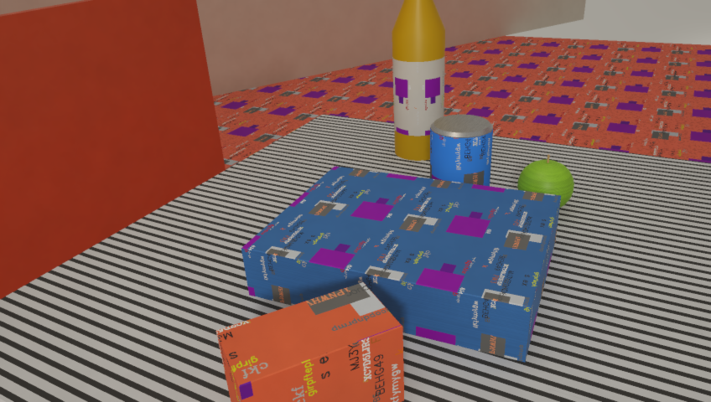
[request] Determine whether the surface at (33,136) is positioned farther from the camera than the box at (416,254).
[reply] yes
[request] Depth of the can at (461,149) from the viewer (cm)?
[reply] The camera sees the can at (461,149) at a depth of 65.4 centimeters.
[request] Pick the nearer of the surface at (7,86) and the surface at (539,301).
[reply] Checking the surface at (7,86) against the surface at (539,301), the one with less depth is the surface at (539,301).
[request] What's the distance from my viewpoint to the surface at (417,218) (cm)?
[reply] The z-distance from the camera to the surface at (417,218) is 58.3 centimeters.
